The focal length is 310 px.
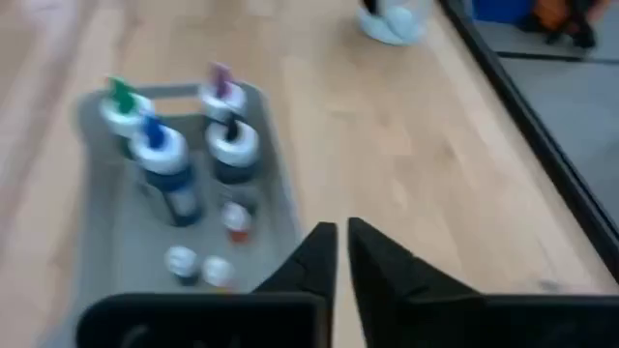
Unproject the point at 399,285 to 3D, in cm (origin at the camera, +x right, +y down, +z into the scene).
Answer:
(1.8, 2.2, 6.2)

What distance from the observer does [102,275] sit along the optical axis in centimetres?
22.8

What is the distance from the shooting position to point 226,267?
0.242 meters

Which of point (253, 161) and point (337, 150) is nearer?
point (253, 161)

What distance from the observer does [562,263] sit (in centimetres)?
30.6

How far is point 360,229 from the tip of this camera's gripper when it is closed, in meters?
0.016

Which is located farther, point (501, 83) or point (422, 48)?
point (422, 48)

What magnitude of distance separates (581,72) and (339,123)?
236.0 cm

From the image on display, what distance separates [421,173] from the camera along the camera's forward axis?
1.112 feet

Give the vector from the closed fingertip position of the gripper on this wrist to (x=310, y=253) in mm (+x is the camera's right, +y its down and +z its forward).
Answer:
(-11, 1, -32)

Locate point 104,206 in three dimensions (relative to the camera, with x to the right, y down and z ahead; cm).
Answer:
(-16.1, 2.4, 24.4)

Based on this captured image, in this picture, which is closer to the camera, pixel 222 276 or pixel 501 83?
pixel 222 276

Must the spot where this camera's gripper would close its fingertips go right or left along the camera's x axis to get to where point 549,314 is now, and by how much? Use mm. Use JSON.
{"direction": "right", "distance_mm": 17}

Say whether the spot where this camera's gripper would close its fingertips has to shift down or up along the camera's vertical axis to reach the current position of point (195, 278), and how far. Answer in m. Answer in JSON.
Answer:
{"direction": "down", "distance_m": 0.062}

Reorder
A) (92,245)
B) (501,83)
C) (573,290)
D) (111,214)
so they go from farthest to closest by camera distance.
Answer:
1. (501,83)
2. (573,290)
3. (111,214)
4. (92,245)

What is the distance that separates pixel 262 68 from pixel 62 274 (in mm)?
290

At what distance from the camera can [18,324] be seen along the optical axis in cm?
21.3

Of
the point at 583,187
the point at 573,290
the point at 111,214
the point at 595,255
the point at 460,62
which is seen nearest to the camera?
the point at 111,214

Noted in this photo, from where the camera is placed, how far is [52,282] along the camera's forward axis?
229 millimetres

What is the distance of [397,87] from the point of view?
1.348ft

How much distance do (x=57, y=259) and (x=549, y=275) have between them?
426 mm

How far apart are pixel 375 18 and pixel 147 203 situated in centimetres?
39.6

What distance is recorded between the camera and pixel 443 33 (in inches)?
19.79

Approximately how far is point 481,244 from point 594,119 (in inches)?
79.15

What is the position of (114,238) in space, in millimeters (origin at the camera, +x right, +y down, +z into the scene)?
(-155, 49, 246)

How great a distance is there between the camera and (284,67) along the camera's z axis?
399 mm
